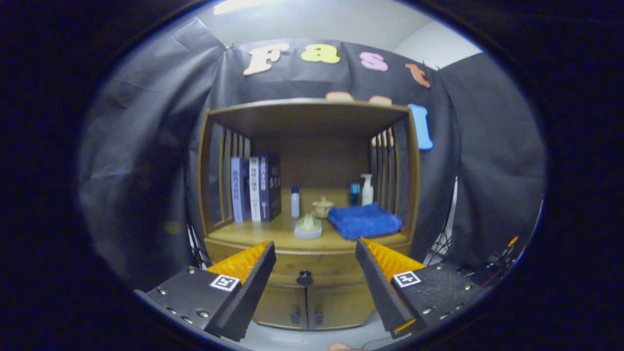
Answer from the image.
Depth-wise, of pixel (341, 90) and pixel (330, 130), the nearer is pixel (330, 130).
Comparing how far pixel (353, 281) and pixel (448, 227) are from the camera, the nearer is pixel (353, 281).
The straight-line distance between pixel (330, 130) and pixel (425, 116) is 0.661 m.
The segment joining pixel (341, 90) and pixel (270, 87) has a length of 0.357 m.
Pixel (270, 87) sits 0.650 m from the camera.
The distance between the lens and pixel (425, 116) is 0.714 m.
